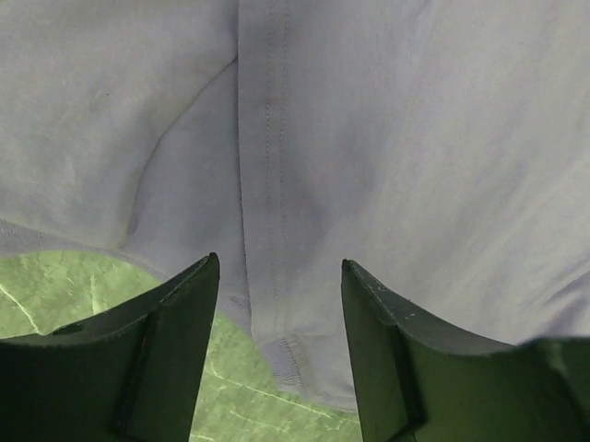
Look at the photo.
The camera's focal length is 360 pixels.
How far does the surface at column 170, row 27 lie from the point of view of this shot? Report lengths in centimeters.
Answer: 14.3 centimeters.
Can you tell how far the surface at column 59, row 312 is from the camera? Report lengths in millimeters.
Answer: 177 millimeters.
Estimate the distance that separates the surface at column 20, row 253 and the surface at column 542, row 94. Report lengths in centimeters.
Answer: 27.3 centimeters.
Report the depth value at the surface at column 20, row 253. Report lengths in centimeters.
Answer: 16.3 centimeters.
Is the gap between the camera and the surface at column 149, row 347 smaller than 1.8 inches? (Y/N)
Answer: N.
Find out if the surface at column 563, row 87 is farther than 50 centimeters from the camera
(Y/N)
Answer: N.
